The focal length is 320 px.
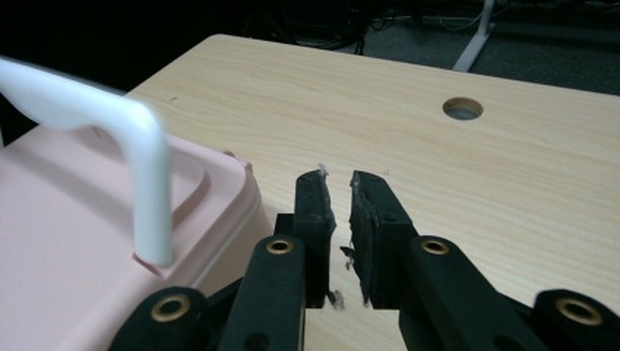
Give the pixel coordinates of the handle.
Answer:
(149, 168)

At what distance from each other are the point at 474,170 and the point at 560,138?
11.3 centimetres

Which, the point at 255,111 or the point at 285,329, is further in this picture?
the point at 255,111

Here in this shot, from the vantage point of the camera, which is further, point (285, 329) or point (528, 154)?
point (528, 154)

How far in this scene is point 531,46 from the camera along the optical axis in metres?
1.59

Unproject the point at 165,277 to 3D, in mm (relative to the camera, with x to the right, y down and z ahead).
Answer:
(-76, 54, 168)

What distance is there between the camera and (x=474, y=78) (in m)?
0.46

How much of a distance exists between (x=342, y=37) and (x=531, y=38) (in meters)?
0.98

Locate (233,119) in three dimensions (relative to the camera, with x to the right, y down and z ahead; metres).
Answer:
(-0.115, -0.085, 0.481)

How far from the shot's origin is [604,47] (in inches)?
58.65

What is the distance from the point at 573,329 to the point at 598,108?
46.3 centimetres

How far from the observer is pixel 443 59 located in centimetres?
162.1

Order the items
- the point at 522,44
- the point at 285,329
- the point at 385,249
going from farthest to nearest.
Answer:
the point at 522,44
the point at 385,249
the point at 285,329

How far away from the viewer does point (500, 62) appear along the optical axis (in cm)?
153.6

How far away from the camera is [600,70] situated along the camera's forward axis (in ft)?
4.56

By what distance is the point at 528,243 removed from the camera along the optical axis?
28.8 centimetres

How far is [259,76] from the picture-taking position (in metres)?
0.55

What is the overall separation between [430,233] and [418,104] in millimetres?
204
